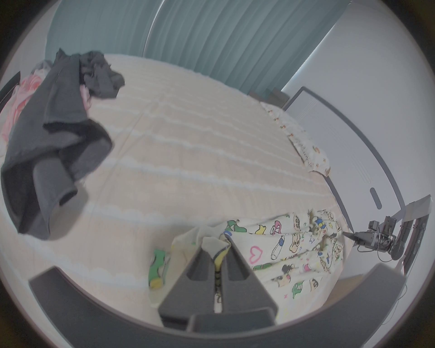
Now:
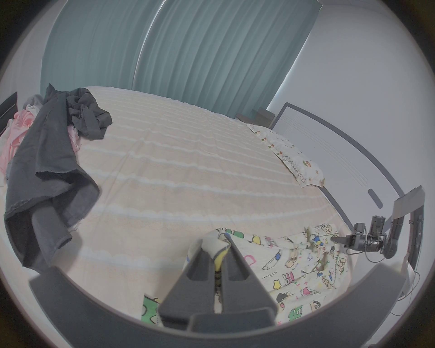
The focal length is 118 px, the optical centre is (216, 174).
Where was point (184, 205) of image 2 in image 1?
[200, 165]
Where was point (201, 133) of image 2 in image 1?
[216, 103]
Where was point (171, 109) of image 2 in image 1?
[184, 77]
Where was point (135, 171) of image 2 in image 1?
[150, 128]
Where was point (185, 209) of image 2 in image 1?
[201, 168]
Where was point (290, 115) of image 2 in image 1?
[305, 100]
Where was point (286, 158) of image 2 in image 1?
[297, 141]
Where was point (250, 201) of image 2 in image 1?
[262, 172]
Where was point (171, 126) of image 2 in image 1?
[185, 93]
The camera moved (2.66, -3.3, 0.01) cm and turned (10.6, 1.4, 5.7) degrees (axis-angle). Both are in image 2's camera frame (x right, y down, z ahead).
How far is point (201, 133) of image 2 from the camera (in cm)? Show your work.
Same point in image 1: (216, 103)
Lens distortion: too large to triangulate
Depth by eye ≈ 52.2 cm
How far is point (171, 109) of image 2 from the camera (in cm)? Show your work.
Same point in image 1: (184, 77)
Lens distortion: too large to triangulate
Depth by eye ≈ 65.2 cm
